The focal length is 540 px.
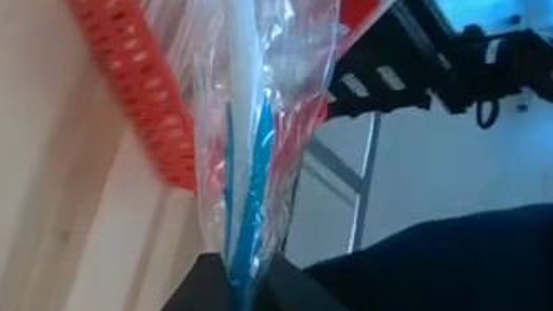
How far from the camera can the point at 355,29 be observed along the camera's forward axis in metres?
0.398

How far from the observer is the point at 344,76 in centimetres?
62.3

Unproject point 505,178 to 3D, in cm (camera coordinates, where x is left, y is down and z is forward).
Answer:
(-134.7, 14.1, 344.9)

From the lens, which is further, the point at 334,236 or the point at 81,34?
the point at 334,236

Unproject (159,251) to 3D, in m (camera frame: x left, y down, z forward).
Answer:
(0.067, 0.055, 0.303)

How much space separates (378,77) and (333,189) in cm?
145.2

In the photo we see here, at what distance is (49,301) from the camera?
9.62 inches

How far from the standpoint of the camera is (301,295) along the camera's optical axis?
3.35 inches

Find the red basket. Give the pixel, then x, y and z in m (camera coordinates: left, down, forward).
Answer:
(136,61), at (0.069, -0.046, 0.260)

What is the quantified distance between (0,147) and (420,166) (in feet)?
8.168

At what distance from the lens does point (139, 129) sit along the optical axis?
0.962 ft

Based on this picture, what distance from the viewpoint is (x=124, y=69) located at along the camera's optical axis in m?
0.269

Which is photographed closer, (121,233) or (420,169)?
(121,233)

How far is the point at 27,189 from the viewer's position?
0.242 m

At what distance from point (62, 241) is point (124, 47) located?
0.100m

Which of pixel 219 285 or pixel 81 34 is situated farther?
pixel 81 34

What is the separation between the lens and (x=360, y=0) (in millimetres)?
402

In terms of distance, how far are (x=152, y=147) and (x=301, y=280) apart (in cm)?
21.9
